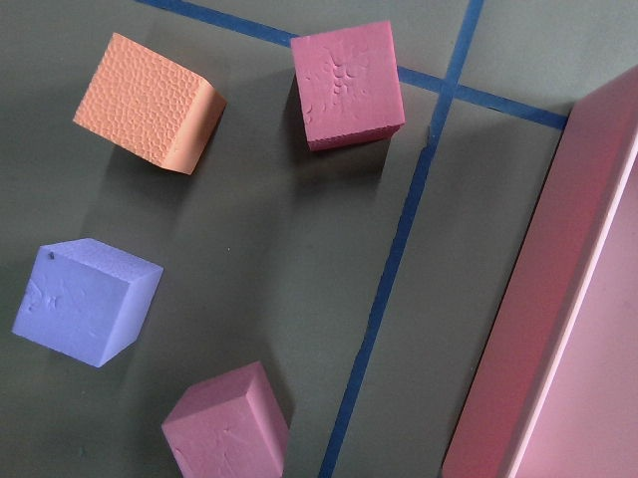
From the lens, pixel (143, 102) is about 10.9 inches away.
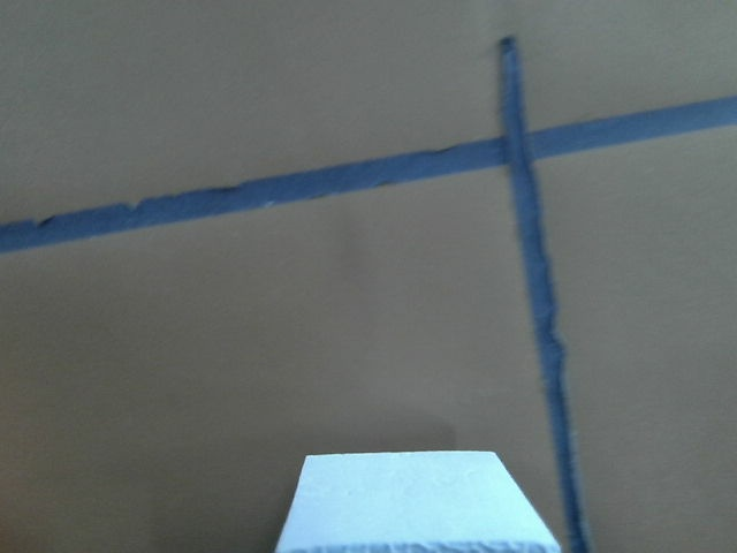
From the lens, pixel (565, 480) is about 7.7 inches away.
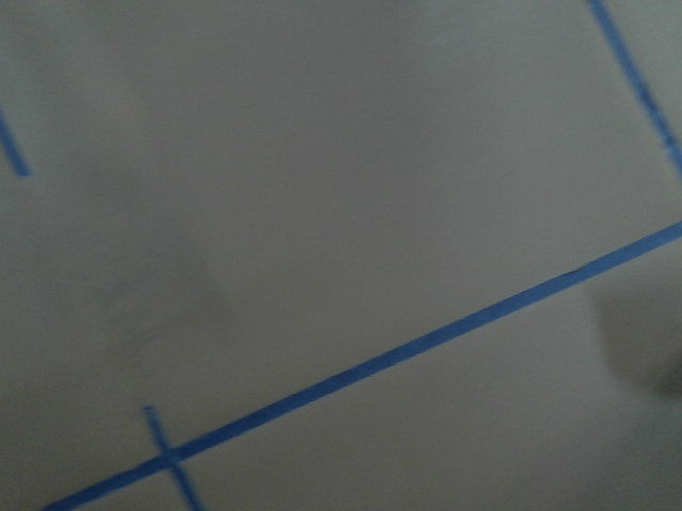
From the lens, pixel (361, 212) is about 12.9 inches away.
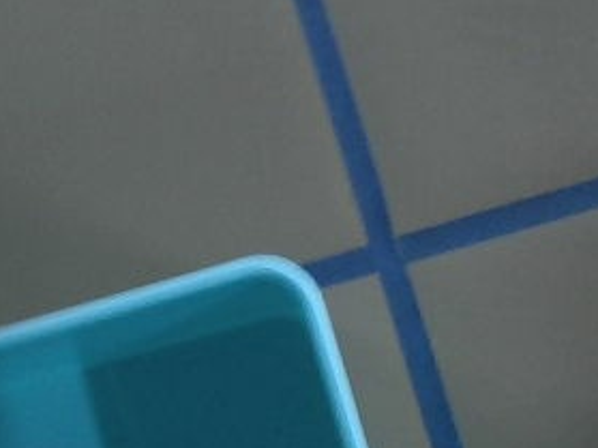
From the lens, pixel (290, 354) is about 13.0 inches away.
